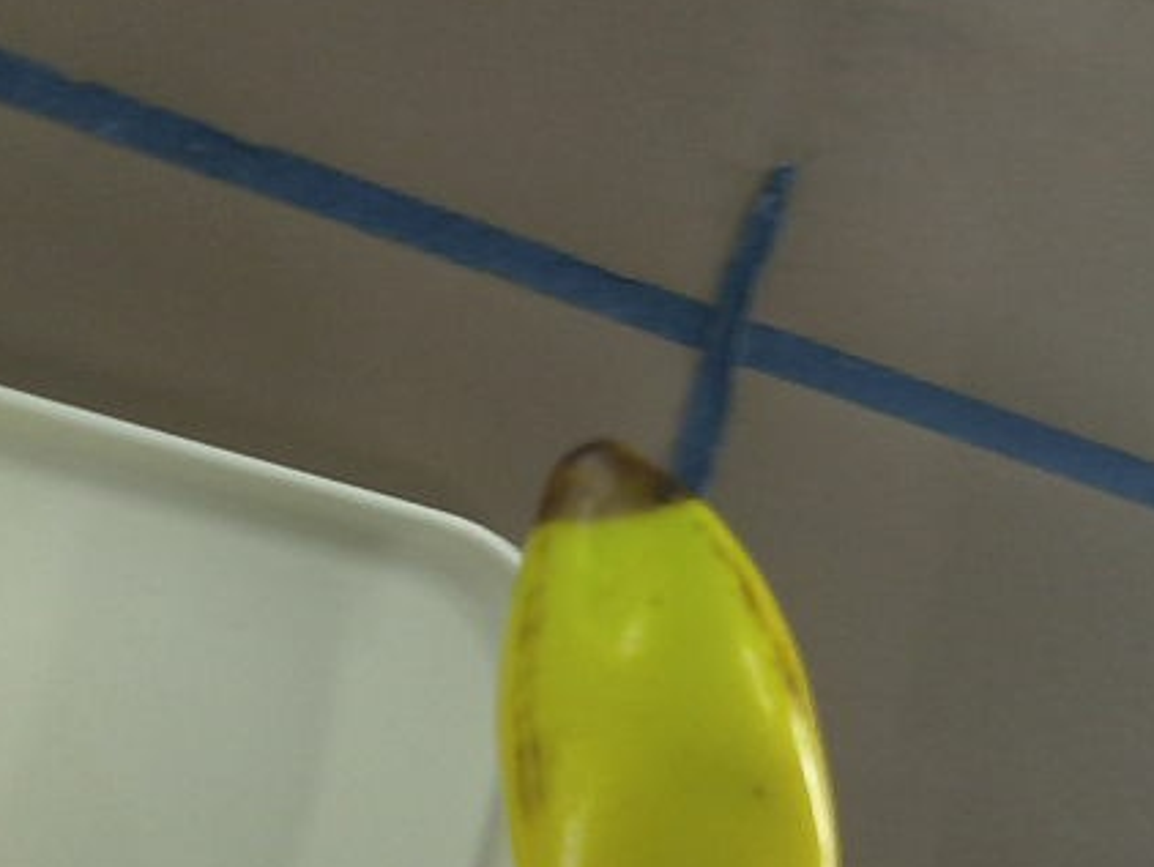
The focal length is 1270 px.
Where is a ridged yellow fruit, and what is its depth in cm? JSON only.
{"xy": [663, 750], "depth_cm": 11.8}
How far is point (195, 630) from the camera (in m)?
0.224
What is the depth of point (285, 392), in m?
0.231
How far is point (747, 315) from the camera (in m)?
0.249
